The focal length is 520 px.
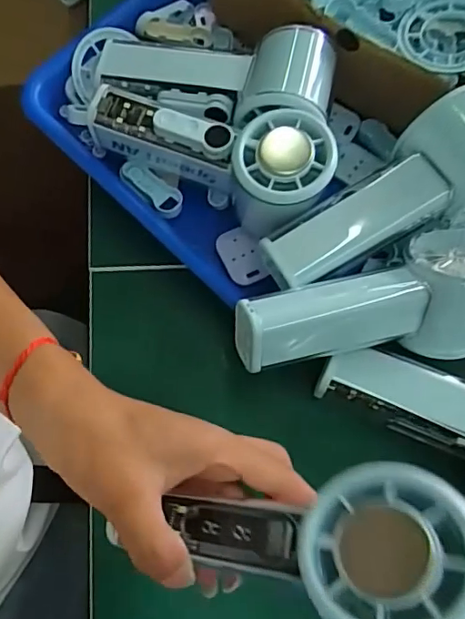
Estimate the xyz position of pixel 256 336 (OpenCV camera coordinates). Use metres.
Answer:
(0.011, 0.016, 0.283)

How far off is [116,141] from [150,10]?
12.1 centimetres

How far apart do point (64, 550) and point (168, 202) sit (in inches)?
10.23

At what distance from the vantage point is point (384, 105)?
1.243 feet

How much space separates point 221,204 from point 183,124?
6.2 centimetres

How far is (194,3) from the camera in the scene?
423mm

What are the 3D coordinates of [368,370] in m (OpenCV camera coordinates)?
(0.077, 0.037, 0.314)

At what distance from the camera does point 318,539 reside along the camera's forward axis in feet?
0.588

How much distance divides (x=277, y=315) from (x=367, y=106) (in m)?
0.185

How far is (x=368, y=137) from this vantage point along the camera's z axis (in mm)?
389

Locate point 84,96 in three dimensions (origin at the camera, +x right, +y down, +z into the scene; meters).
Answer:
(-0.109, -0.153, 0.381)

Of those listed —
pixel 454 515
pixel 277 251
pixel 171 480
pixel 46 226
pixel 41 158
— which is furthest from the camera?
pixel 46 226

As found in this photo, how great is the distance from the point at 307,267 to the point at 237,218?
0.079m

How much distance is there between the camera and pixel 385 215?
1.031ft

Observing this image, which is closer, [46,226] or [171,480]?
[171,480]

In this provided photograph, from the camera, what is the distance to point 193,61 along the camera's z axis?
35.8 cm

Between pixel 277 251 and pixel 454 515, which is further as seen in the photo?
pixel 277 251

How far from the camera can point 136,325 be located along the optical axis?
37.5cm

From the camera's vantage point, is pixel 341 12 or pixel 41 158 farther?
pixel 41 158

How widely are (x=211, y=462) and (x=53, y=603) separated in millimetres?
220

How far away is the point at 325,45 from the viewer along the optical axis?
342 mm

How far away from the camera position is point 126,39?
1.228 feet

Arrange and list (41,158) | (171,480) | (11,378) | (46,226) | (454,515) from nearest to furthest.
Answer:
(454,515) < (171,480) < (11,378) < (41,158) < (46,226)
